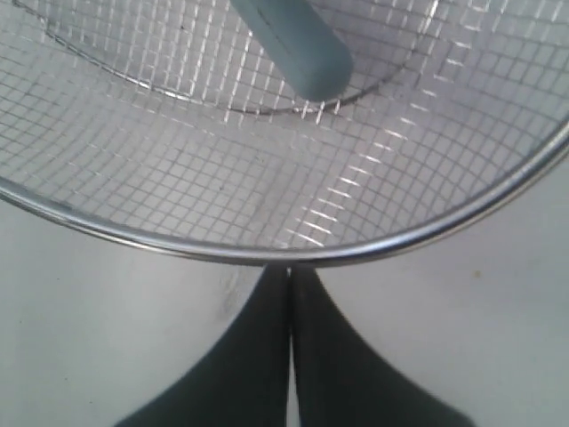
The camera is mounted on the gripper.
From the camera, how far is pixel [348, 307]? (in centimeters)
21.8 centimeters
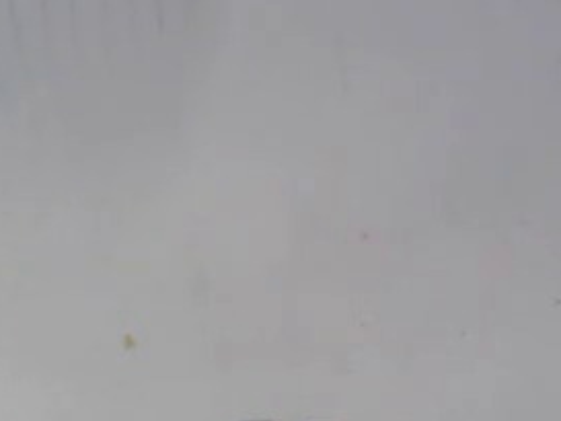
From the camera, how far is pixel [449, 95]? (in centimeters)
21.1 centimeters
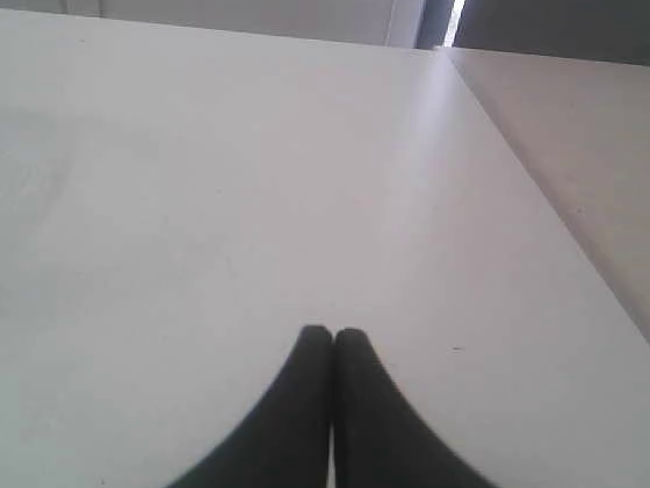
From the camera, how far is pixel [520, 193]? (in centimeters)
47.3 centimeters
